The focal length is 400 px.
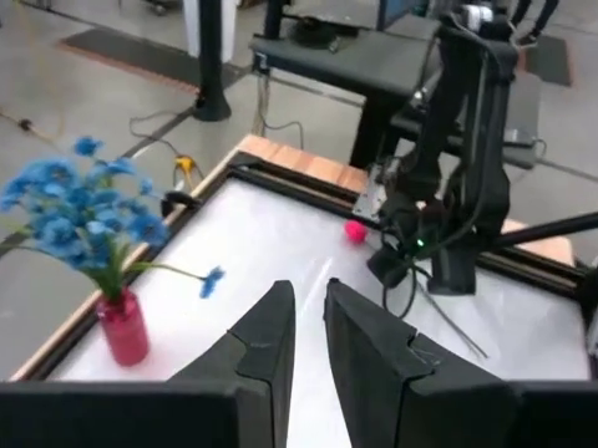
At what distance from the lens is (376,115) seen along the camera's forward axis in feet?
3.498

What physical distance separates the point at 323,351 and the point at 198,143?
205.6cm

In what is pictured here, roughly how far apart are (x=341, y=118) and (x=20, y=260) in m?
2.162

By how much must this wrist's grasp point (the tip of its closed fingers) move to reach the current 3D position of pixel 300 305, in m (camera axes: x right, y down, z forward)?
(-0.001, 0.115, 0.560)

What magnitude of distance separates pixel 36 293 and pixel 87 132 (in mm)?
1214

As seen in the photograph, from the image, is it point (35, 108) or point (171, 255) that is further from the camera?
point (35, 108)

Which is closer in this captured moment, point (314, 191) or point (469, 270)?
point (469, 270)

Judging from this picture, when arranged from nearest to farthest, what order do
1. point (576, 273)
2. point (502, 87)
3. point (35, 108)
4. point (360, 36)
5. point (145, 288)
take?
1. point (502, 87)
2. point (145, 288)
3. point (576, 273)
4. point (360, 36)
5. point (35, 108)

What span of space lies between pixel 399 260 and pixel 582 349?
349 millimetres

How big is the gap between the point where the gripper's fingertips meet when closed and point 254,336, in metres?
0.039

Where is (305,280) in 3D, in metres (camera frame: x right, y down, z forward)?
(0.011, 0.099, 0.709)

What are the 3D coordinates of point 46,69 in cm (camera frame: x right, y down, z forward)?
(-184.3, -113.4, 282.8)

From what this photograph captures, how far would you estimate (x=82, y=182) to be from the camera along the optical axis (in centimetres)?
35.2

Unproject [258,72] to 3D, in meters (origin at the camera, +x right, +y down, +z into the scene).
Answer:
(-0.123, -0.456, 1.214)

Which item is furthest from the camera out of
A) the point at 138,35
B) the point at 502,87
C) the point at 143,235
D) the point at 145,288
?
the point at 138,35

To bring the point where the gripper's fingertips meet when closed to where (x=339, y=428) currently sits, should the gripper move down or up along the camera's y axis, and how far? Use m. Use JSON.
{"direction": "down", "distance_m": 0.253}

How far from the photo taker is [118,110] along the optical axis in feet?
8.493

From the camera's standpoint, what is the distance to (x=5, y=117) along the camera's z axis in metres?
2.345

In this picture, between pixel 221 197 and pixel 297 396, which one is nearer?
pixel 297 396

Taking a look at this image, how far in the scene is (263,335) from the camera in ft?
0.238

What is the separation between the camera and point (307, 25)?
116.5 cm

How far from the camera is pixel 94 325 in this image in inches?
23.10

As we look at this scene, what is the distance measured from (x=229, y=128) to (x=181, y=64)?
98.7 centimetres

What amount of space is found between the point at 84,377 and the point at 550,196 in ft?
9.147

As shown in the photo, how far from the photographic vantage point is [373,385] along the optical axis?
0.071m

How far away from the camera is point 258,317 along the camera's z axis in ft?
0.265

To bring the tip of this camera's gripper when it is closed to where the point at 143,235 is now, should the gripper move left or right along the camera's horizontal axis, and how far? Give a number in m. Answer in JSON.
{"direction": "left", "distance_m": 0.141}
